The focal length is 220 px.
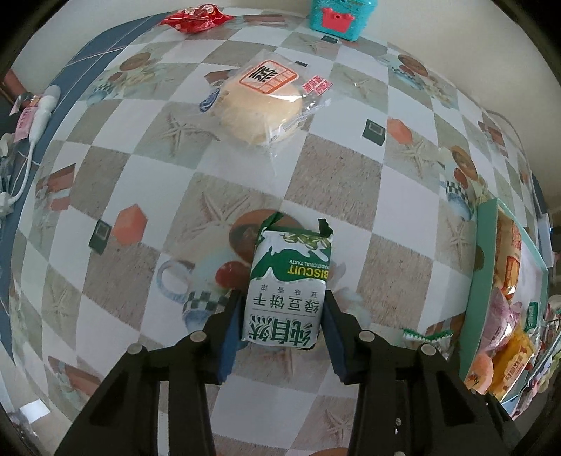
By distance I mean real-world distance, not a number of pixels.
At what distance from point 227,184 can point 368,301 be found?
0.412ft

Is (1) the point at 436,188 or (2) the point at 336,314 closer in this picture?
(2) the point at 336,314

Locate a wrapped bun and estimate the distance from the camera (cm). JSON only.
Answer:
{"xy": [263, 105], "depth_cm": 10.1}

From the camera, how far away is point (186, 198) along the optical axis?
0.446 ft

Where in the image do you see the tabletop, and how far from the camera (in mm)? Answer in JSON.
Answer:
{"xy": [350, 175], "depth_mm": 149}

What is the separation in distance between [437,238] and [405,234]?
39 mm

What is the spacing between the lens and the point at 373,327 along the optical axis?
0.13m

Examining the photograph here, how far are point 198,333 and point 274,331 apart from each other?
4.0 centimetres

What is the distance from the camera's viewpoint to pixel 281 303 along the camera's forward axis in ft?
0.34

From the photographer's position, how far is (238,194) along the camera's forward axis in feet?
0.46

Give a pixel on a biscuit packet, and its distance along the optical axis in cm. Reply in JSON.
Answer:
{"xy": [289, 280], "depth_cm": 10.5}

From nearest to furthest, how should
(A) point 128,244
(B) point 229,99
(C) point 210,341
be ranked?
1. (C) point 210,341
2. (B) point 229,99
3. (A) point 128,244

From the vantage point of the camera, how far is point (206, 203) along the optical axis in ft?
0.45

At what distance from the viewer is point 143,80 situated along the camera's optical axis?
150 mm

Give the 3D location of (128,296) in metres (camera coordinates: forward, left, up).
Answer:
(0.121, 0.107, -0.039)

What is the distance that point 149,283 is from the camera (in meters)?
0.12

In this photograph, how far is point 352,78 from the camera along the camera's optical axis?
0.17 metres

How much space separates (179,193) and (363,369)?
0.15 meters

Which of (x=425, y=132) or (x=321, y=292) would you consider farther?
(x=425, y=132)

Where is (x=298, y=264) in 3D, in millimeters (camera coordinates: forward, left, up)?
(106, -9, -11)
